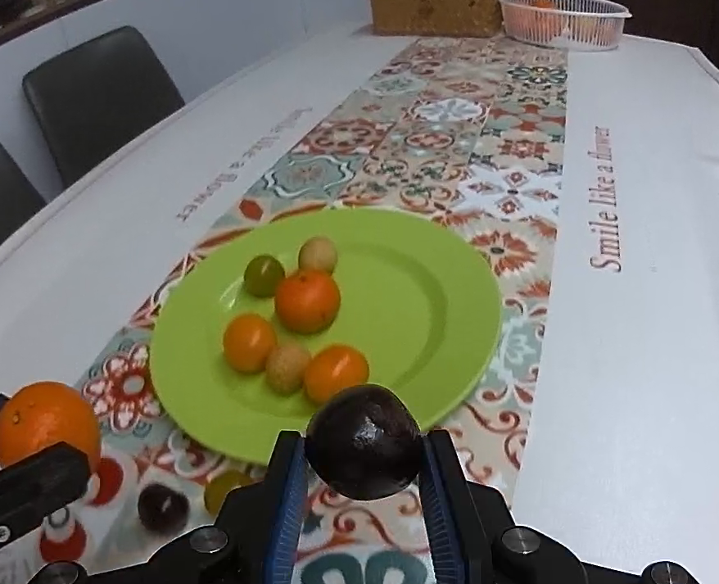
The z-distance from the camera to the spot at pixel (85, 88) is 966 mm.
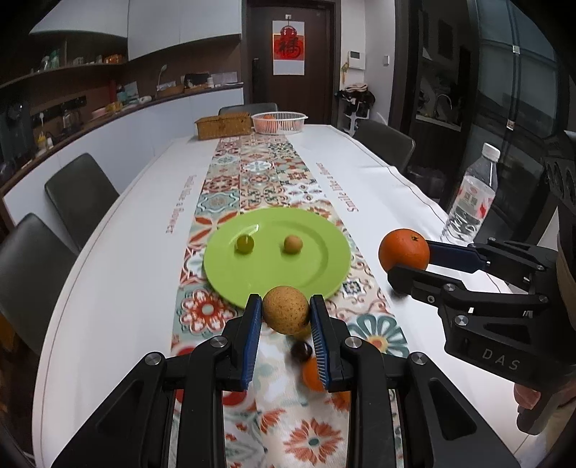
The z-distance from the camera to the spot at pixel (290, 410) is 179 mm.
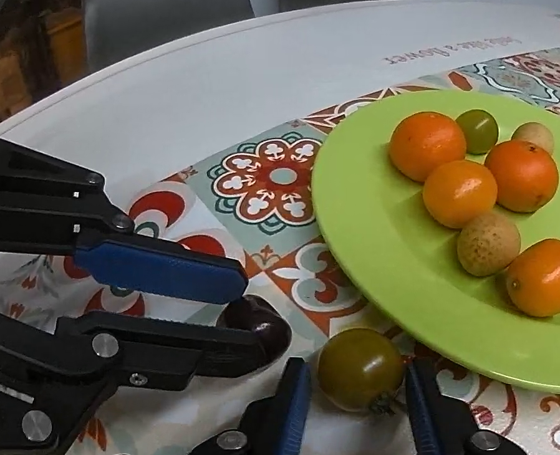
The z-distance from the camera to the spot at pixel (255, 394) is 127 mm.
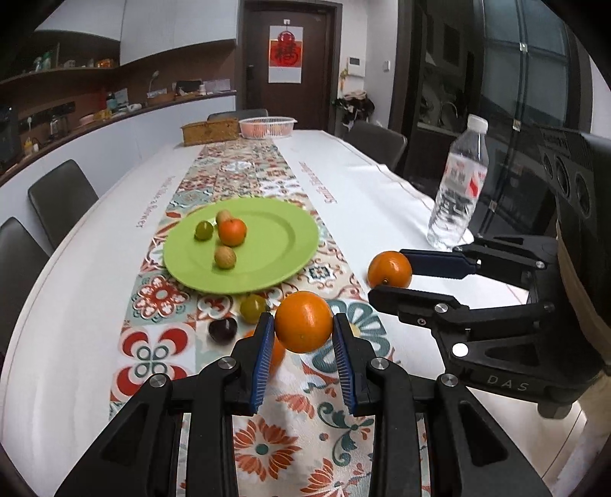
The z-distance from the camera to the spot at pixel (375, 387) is 71 mm.
